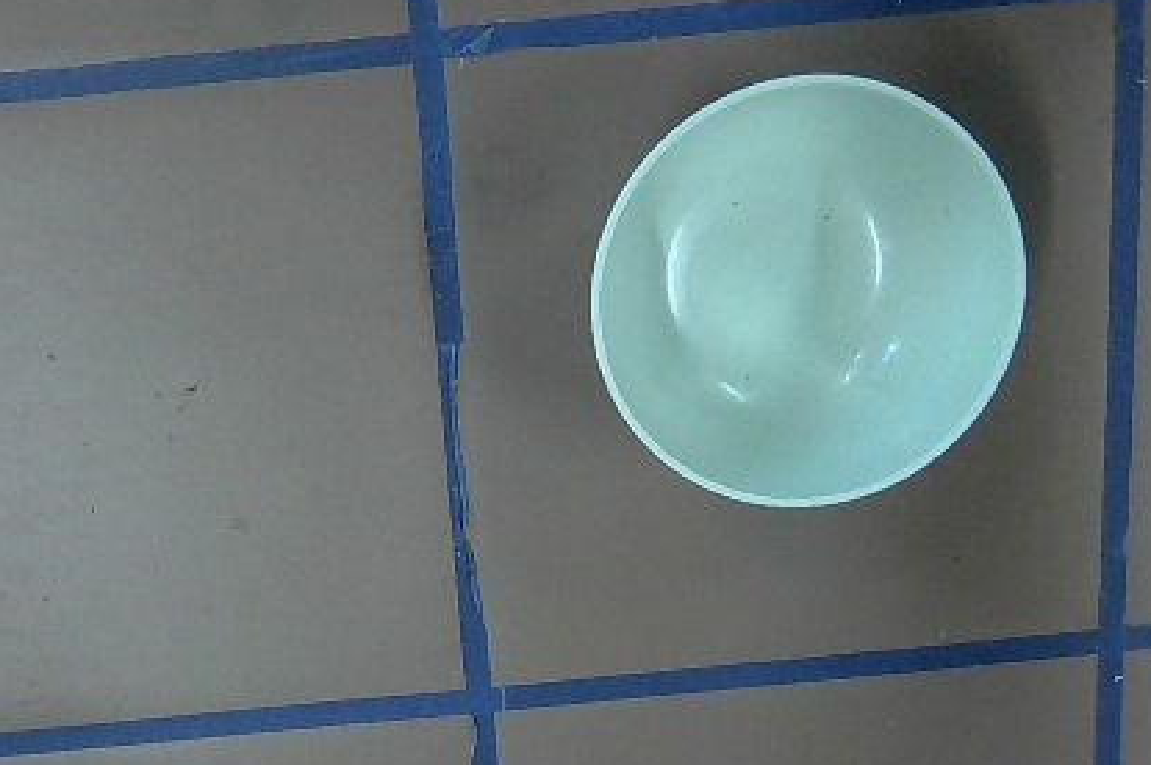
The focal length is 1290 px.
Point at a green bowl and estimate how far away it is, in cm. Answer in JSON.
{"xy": [811, 261], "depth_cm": 45.1}
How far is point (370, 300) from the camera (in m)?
0.455
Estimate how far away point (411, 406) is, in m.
0.464
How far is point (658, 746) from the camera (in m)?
0.495
